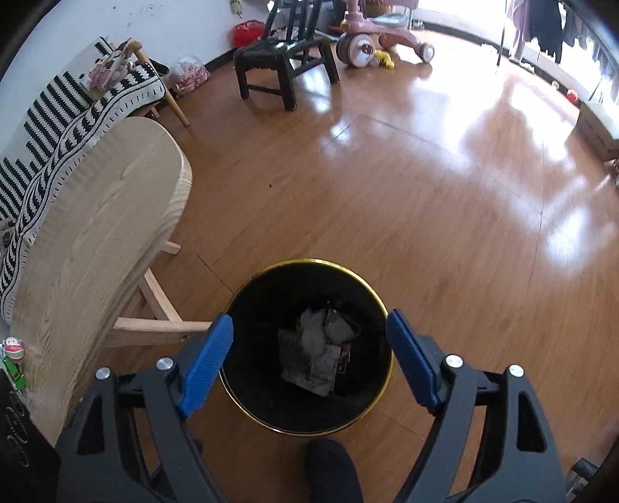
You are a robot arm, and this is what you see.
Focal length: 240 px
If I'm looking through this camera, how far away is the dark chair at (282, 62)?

73.8cm.

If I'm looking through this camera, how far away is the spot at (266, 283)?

36.9cm.

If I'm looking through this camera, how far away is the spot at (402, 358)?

8.7cm.

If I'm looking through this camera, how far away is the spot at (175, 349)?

57.8cm.

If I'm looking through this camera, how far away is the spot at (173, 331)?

34.3cm.

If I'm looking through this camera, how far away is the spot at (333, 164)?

75.0cm.

